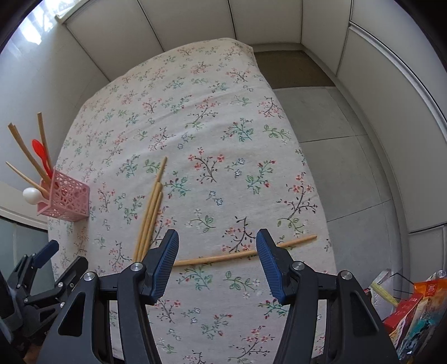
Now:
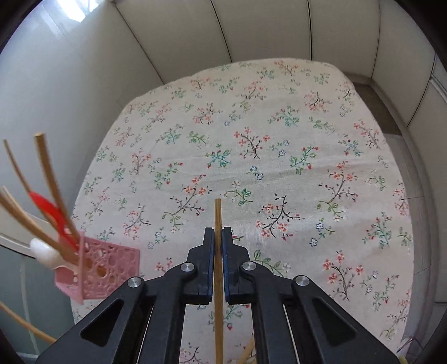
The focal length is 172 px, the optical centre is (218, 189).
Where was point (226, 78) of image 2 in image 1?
[144, 70]
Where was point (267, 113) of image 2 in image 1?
[163, 86]
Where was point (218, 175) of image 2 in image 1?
[131, 129]
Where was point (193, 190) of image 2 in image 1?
[118, 141]
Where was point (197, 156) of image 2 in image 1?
[121, 123]
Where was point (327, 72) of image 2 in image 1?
[219, 44]
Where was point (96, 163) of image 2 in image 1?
[63, 150]
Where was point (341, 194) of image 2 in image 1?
[203, 115]
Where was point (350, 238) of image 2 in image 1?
[210, 138]
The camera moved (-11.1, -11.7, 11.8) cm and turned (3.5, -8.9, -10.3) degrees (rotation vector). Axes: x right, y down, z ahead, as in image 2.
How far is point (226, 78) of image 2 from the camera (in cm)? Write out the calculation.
Match in image 1: (144, 70)
Lens distortion: too large to triangulate
Estimated depth ≈ 31.7 cm
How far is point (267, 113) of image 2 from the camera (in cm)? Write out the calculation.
Match in image 1: (163, 86)
Lens distortion: too large to triangulate
Estimated depth ≈ 25.3 cm
